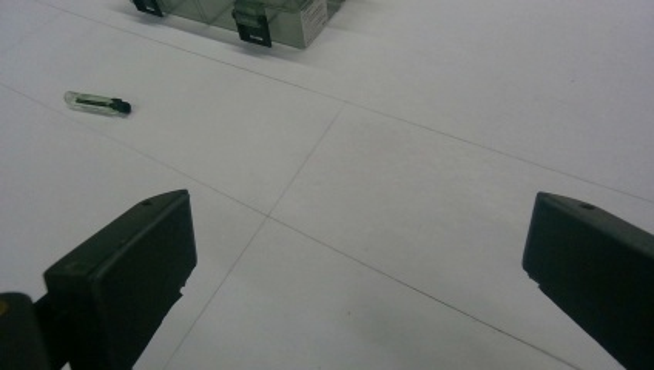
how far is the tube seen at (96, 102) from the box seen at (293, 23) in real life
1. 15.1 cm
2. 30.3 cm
1
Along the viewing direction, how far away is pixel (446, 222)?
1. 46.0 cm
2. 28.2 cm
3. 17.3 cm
3
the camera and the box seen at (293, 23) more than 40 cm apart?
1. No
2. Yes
1
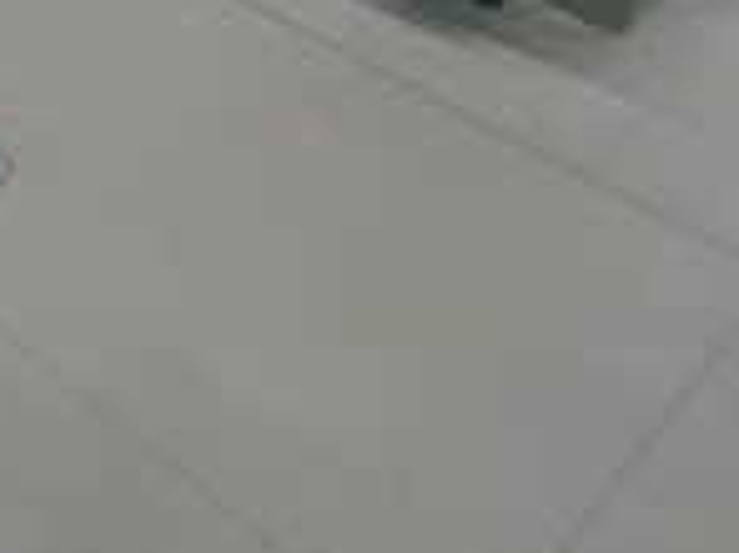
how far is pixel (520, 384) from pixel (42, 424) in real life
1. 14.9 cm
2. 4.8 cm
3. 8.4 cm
3
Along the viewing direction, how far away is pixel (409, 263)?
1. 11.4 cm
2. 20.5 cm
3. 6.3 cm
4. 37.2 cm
2
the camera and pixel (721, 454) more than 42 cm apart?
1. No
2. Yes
1
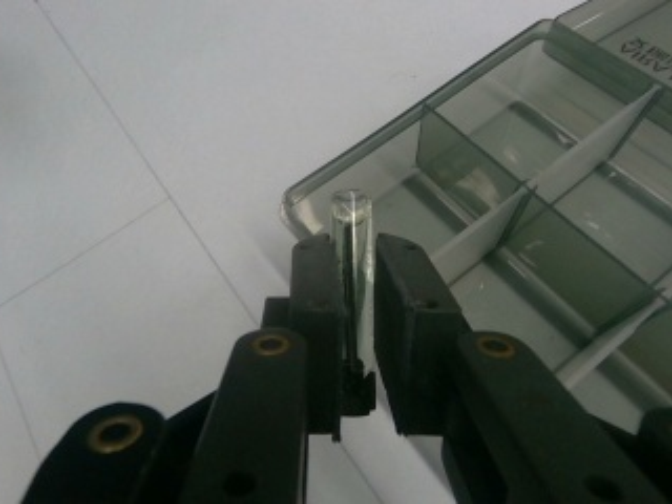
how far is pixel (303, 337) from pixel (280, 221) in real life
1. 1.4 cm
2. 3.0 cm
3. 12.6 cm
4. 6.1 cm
3
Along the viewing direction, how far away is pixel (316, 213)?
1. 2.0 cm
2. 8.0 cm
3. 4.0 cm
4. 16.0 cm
4
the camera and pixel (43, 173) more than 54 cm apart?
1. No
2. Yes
1
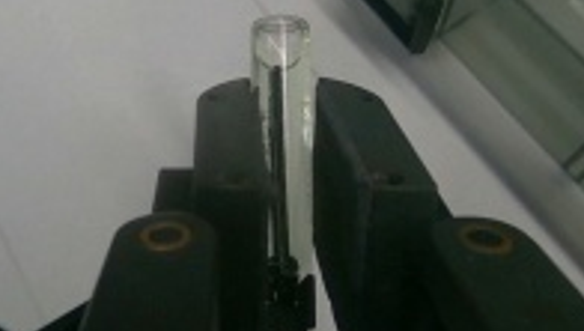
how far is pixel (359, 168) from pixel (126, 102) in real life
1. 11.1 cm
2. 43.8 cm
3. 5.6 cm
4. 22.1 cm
1
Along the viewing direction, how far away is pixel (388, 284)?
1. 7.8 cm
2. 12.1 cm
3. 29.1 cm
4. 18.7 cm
1
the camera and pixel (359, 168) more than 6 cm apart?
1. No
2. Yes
2
